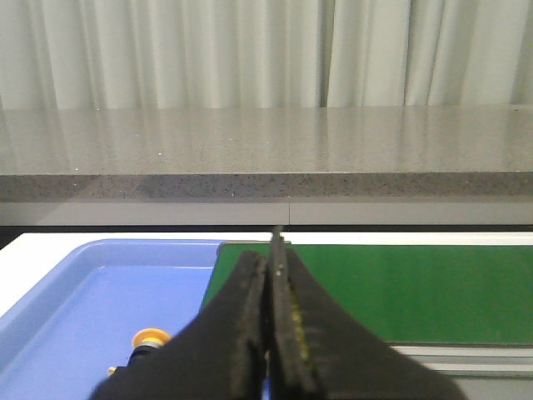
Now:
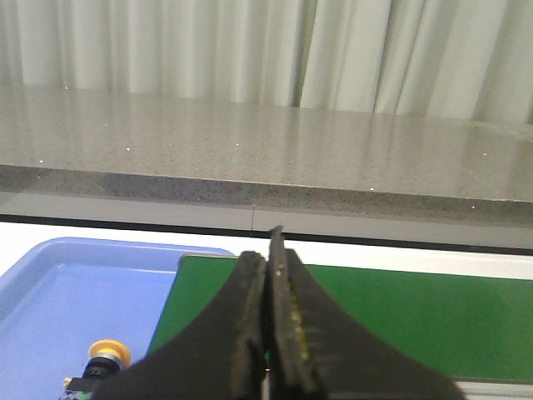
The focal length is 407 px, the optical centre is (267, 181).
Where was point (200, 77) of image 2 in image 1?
[225, 86]
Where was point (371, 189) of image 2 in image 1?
[412, 170]
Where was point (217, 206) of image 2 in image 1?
[252, 200]
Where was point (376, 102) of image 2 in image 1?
[405, 96]
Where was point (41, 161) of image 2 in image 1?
[76, 169]
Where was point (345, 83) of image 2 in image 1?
[371, 79]
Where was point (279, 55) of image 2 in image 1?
[302, 57]
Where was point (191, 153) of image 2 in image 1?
[222, 153]
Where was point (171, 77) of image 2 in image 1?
[197, 89]
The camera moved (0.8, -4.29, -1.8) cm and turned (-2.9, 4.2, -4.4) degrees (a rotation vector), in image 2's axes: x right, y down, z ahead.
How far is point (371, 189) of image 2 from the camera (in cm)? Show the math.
Same point in image 1: (412, 170)
Lens distortion: small
Without the rotation = (412, 170) rotated by (2.9, -4.2, 4.4) degrees = (381, 160)
Parallax in y = 160 - 189 = -29 px
Pixels from centre = 160 - 181 = -21 px
Depth = (focal length * move down - pixels from centre * move ahead) / parallax = (407 * (-4.29) - (-21) * (-1.8)) / (-29) = (-1746.03 - 37.8) / (-29) = -1783.83 / (-29) = 61.5 cm
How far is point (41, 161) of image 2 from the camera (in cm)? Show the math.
Same point in image 1: (76, 169)
Lens distortion: small
Without the rotation = (76, 169) rotated by (2.9, -4.2, 4.4) degrees = (40, 131)
Parallax in y = 131 - 161 = -30 px
Pixels from centre = 131 - 181 = -50 px
Depth = (focal length * move down - pixels from centre * move ahead) / parallax = (407 * (-4.29) - (-50) * (-1.8)) / (-30) = (-1746.03 - 90) / (-30) = -1836.03 / (-30) = 61.2 cm
